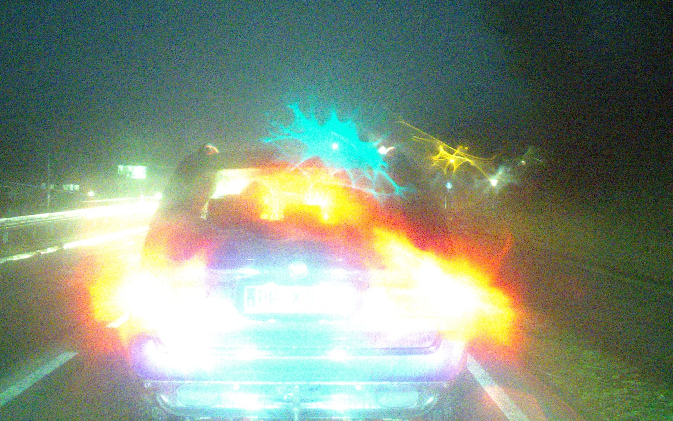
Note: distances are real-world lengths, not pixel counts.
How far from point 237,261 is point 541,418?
3.19 meters

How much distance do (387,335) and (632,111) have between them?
100 ft

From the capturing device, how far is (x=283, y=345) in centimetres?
583

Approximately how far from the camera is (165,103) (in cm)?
577

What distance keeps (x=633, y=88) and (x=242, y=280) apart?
2992 centimetres

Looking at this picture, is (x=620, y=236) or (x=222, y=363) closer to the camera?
(x=222, y=363)

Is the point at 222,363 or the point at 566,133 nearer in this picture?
the point at 222,363

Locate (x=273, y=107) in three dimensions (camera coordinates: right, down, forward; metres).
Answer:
(-0.29, -0.47, 5.79)

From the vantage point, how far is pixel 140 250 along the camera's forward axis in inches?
231

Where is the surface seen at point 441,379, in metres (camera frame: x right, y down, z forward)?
(0.52, 0.83, 5.83)

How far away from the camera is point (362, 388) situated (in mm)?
5762

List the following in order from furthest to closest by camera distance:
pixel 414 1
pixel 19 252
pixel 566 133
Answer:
pixel 566 133
pixel 19 252
pixel 414 1

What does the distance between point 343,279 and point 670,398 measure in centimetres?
324

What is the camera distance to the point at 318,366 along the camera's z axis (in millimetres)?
5793

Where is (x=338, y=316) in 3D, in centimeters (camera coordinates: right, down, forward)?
(2, 53, 581)

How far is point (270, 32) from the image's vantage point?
231 inches

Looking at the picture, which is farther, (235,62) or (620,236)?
(620,236)

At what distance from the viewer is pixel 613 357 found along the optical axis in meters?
9.89

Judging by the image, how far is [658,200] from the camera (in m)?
30.1

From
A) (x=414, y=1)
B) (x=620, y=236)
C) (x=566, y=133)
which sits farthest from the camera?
(x=566, y=133)

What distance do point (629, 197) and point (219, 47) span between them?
28.5 metres

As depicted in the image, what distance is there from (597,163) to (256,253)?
3290 cm

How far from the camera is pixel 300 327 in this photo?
19.2 ft
